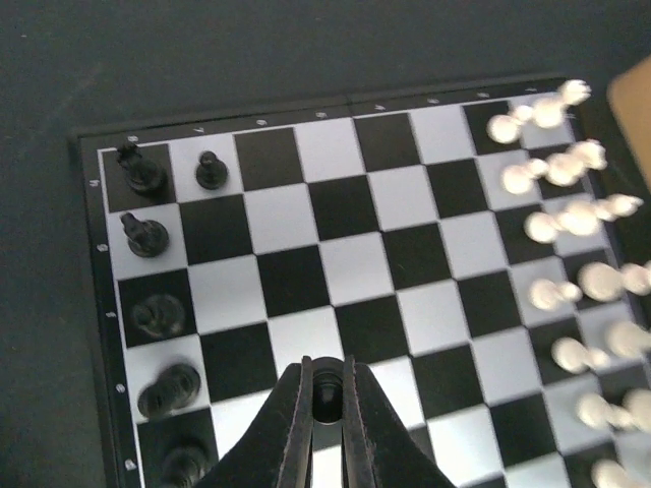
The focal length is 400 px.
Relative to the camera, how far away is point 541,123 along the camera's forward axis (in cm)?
22.7

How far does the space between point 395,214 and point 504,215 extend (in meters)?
0.06

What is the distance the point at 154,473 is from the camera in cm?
16.8

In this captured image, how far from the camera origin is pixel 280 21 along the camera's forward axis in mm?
236

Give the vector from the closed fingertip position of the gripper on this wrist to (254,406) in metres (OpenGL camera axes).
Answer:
(-0.033, -0.039, -0.083)

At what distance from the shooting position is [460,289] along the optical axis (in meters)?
0.20

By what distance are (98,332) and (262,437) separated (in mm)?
147

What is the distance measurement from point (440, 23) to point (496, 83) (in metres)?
0.06

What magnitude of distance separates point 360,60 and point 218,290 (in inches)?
6.25

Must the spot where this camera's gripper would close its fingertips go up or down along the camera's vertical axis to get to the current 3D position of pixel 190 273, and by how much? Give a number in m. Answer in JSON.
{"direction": "up", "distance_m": 0.020}

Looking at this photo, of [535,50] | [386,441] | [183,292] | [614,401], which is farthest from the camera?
[535,50]

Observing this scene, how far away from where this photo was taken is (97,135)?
0.631 feet

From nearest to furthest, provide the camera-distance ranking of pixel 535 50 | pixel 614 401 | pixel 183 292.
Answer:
pixel 183 292 → pixel 614 401 → pixel 535 50

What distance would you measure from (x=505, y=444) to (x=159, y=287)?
181 mm

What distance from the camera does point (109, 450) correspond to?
0.550 ft

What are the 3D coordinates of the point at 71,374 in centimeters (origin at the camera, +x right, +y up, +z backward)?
(-12.0, -6.0, -18.5)

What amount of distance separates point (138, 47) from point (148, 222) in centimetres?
11.2

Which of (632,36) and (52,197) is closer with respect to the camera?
(52,197)

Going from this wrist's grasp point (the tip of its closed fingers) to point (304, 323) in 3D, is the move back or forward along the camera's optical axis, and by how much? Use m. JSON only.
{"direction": "forward", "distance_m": 0.093}

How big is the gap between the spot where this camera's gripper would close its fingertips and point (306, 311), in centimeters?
9.5

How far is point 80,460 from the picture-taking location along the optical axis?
0.18m

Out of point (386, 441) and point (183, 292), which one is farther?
point (183, 292)

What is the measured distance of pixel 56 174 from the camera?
201 millimetres

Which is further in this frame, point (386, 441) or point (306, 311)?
point (306, 311)

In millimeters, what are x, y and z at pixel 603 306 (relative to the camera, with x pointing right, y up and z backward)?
(149, -32, -213)

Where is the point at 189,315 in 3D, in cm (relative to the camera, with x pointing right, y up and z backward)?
(-6.3, -3.2, -18.2)

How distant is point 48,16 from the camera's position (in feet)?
0.71
